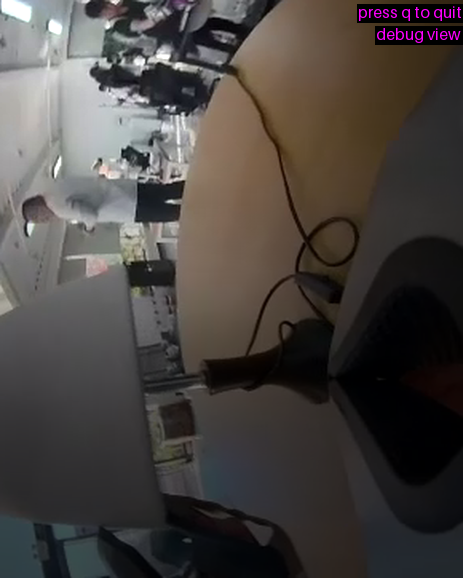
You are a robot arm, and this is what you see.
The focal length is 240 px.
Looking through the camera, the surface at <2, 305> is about 7.7 feet away.
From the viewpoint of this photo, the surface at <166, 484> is 9.3 feet away.
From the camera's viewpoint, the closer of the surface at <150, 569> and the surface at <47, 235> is the surface at <150, 569>.
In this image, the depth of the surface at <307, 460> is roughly 0.8 feet.
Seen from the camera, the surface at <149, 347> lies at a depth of 12.8 feet.
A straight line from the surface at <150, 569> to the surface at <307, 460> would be 0.8 feet long.
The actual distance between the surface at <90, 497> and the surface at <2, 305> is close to 11.7 feet.
